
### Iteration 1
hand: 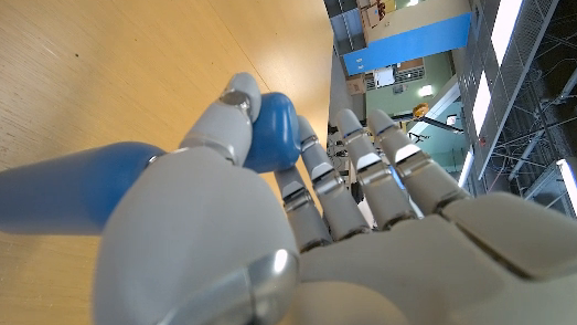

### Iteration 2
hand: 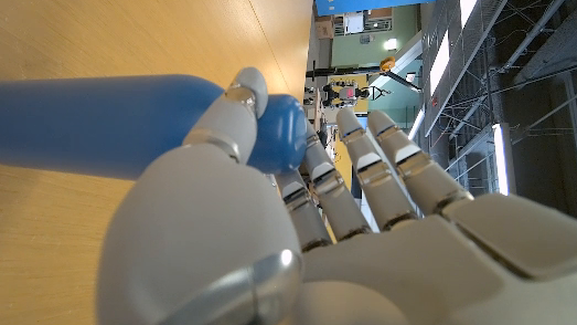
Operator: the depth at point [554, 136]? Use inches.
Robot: Estimated at 134.2 inches.
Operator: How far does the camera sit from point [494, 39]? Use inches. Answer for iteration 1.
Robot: Looks like 144.7 inches.
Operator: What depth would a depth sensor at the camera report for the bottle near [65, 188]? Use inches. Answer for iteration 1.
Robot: Close to 6.8 inches.
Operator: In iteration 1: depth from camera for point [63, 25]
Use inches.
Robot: Around 12.0 inches.
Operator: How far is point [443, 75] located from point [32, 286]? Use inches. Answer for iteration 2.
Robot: It's about 215.1 inches.
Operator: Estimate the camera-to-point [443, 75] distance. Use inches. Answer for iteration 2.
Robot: Approximately 176.0 inches.
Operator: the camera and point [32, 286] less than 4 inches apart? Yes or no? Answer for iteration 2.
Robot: No
